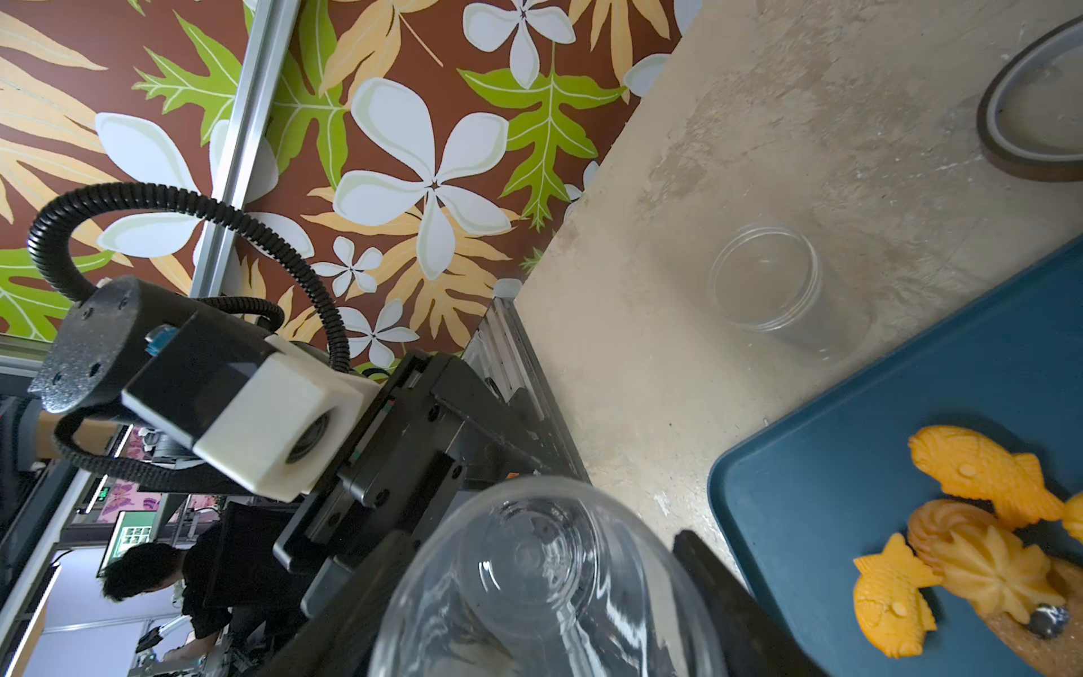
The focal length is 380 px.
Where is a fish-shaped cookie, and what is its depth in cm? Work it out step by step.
Pixel: (893, 612)
Endpoints: (862, 630), (930, 568)
Size in pixels = sqrt((930 - 862)^2 + (630 - 568)^2) = 92 px
True size: about 5.2 cm
Distance = focal length * true size / size in pixels = 380 * 5.2 / 92 = 21.5 cm
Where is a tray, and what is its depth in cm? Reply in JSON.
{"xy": [818, 487], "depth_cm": 27.5}
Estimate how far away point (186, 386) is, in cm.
10.2
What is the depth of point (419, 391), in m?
0.179
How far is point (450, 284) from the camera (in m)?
0.668
